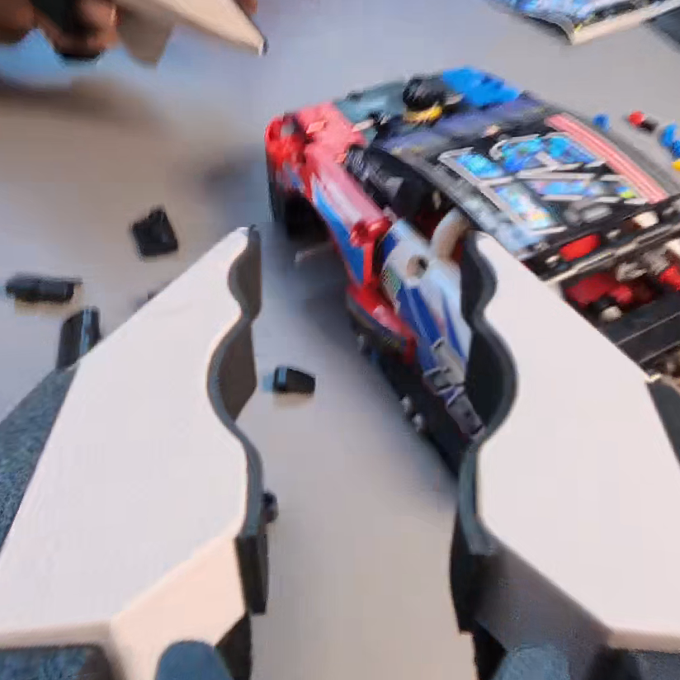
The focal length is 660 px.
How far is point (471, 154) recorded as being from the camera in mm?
220

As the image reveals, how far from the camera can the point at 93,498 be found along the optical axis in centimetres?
7.7

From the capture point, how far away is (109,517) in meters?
0.075

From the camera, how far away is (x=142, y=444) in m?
0.084

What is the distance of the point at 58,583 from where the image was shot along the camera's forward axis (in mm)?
69

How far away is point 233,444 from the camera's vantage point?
0.083 metres

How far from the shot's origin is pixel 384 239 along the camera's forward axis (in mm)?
232

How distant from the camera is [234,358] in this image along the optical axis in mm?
102
